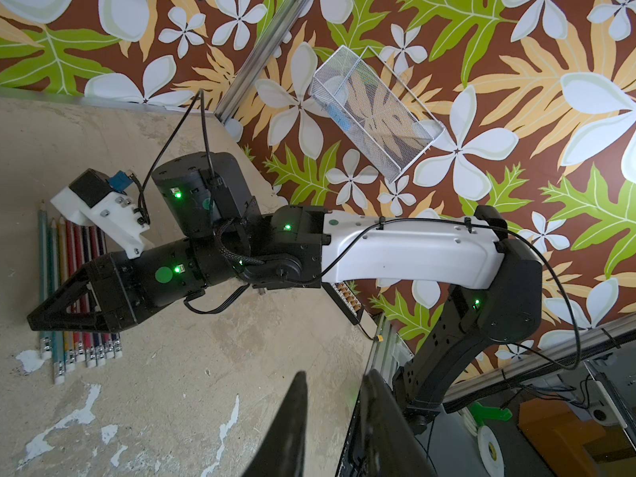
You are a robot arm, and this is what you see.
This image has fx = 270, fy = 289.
### Q: lateral offset of the teal pencil at x=45, y=336 from the end effector's fingertips. [cm]
29.4 centimetres left

### The teal pencil at x=45, y=336 — how far ahead of the fingertips along the approach axis, in cm?
Approx. 13.6 centimetres

